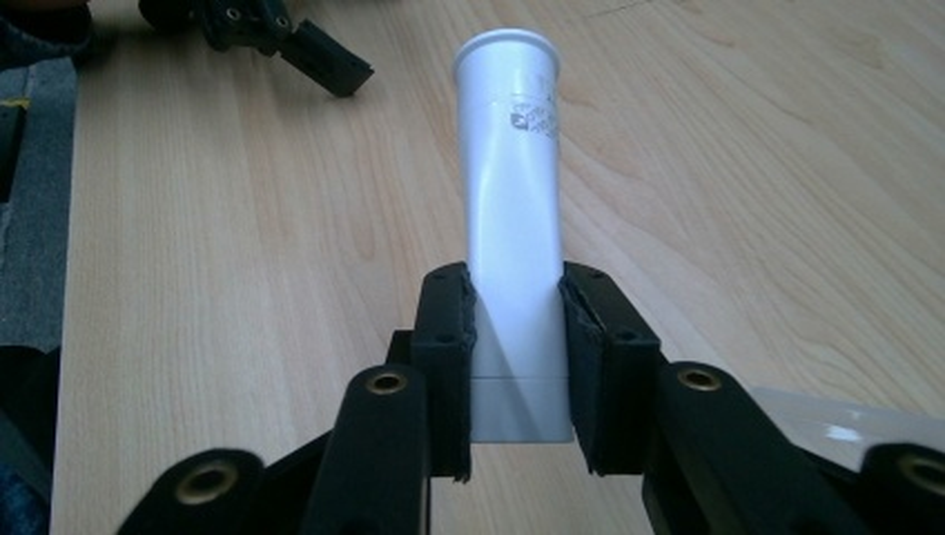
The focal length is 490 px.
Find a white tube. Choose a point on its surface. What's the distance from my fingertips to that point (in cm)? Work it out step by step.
Where the fingertips would meet: at (510, 295), depth: about 11.2 cm
White tube: at (507, 61), depth: about 9.0 cm
Ahead = object depth - fingertip depth = 9.0 - 11.2 = -2.2 cm
Right of the fingertips: about -0.2 cm
Down from the fingertips: about -4.5 cm
Total distance = sqrt(ahead^2 + right^2 + down^2) = sqrt((-2.2)^2 + (-0.2)^2 + (-4.5)^2) = 5.0 cm
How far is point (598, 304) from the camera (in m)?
0.08
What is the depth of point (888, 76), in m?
0.26
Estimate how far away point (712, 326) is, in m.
0.19
